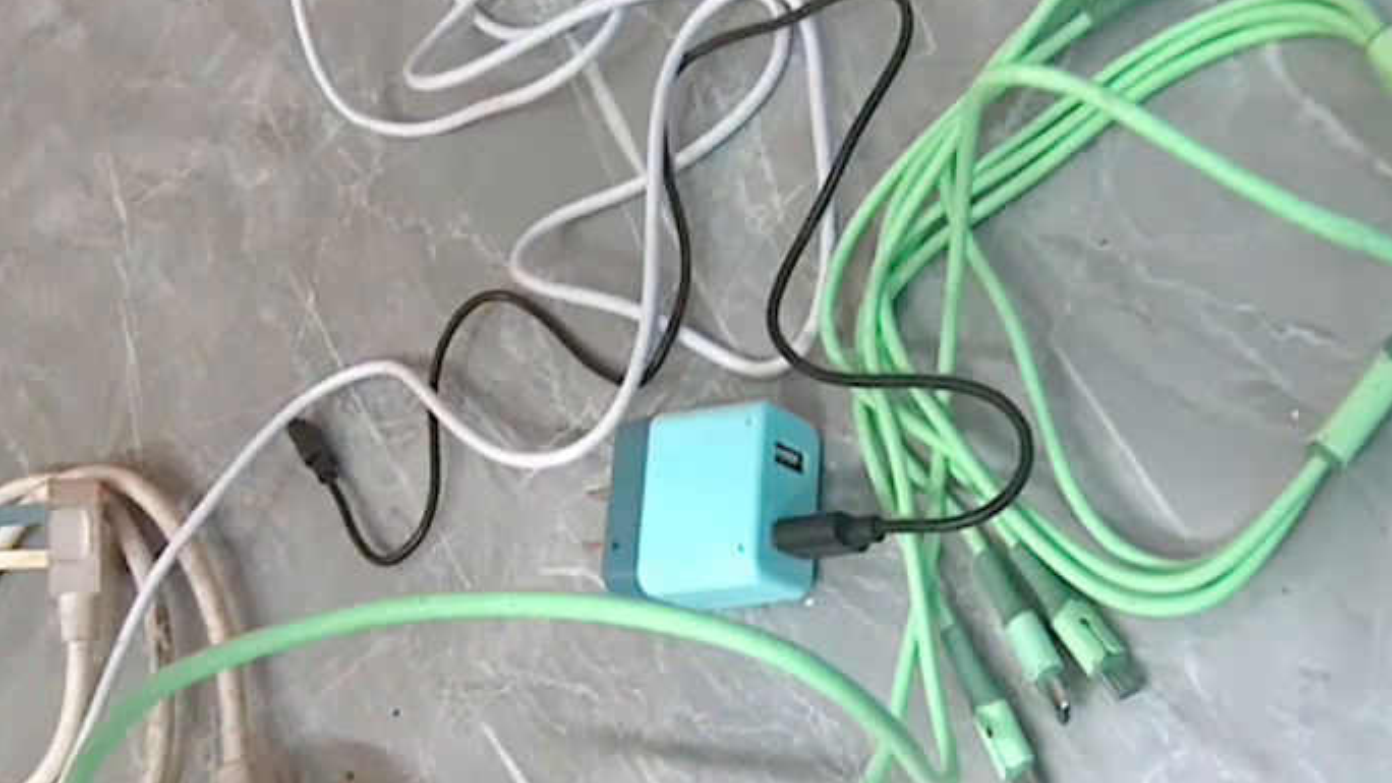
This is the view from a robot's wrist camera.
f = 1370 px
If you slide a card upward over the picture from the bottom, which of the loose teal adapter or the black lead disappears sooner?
the loose teal adapter
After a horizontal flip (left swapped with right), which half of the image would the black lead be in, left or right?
left
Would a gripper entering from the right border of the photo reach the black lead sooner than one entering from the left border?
yes
